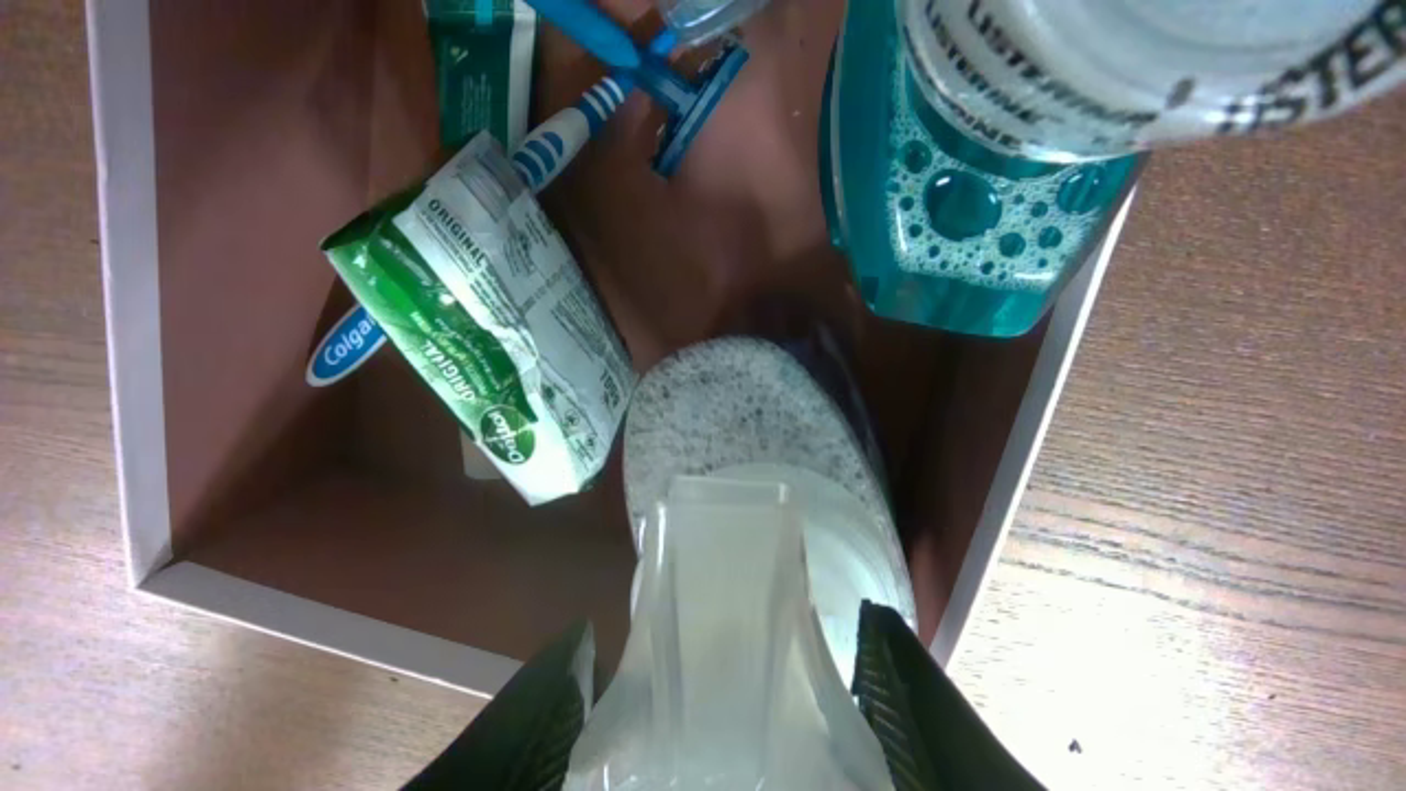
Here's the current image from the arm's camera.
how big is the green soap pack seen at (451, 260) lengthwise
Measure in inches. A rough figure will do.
3 inches
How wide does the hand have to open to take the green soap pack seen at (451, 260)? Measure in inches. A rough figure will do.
2 inches
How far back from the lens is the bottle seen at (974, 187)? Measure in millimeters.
81 millimeters
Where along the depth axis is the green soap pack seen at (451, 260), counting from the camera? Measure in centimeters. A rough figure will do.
16 centimeters
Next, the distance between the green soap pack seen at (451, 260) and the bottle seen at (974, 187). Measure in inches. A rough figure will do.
5 inches
